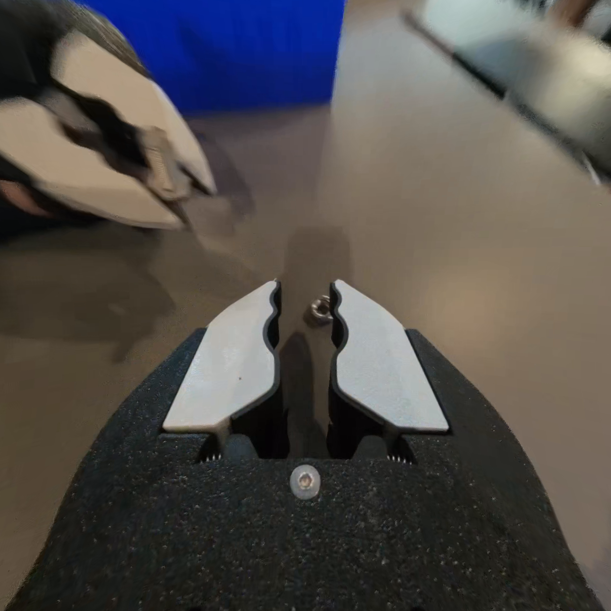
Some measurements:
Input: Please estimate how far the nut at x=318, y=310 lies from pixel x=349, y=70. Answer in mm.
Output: 318 mm
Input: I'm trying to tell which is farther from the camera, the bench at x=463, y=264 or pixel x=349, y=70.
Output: Pixel x=349, y=70
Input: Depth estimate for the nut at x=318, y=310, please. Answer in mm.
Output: 173 mm
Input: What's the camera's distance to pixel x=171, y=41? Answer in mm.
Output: 219 mm
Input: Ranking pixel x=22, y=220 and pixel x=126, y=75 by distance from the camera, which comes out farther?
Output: Pixel x=22, y=220
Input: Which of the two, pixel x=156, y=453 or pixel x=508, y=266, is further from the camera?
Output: Pixel x=508, y=266
